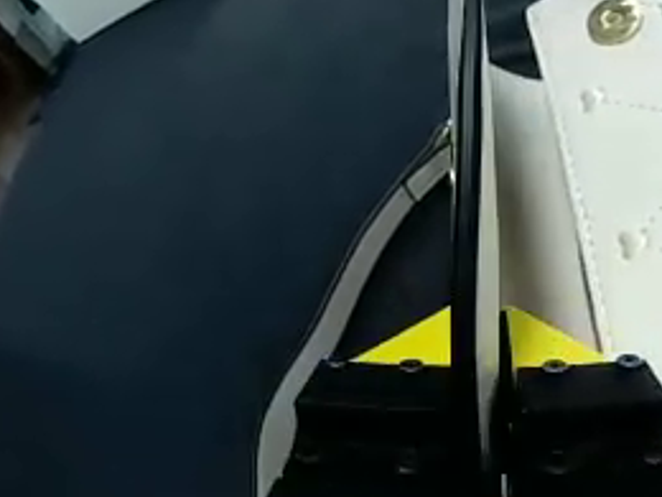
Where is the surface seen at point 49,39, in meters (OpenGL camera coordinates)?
(-1.869, 1.144, -2.922)

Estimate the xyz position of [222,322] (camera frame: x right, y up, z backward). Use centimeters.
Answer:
(-5.2, -3.6, -25.1)

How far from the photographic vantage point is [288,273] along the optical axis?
24.1cm

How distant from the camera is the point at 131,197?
1.143ft

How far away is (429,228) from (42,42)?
3.49 m

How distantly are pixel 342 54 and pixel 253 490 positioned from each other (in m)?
0.23

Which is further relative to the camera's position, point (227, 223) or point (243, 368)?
point (227, 223)

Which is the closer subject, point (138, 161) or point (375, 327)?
point (375, 327)

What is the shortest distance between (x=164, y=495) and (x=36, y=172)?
1.217 feet

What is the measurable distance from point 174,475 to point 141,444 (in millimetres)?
29

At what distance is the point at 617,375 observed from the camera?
3.13 inches

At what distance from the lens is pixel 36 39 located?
285.2 centimetres

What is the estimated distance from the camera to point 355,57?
0.28 m

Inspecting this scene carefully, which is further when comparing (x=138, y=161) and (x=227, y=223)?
(x=138, y=161)

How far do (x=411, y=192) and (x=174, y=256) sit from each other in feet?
0.47

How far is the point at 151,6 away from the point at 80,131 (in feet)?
0.54

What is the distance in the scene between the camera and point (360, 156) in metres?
0.25

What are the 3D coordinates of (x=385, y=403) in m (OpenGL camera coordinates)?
(0.008, -0.025, -0.084)

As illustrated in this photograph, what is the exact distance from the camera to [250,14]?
0.38 meters

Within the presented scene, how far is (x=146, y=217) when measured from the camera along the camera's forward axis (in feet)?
1.07

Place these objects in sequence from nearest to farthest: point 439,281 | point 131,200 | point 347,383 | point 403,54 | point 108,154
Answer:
point 347,383, point 439,281, point 403,54, point 131,200, point 108,154

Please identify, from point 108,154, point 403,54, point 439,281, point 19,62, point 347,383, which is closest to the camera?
point 347,383

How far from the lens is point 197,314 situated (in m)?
0.26
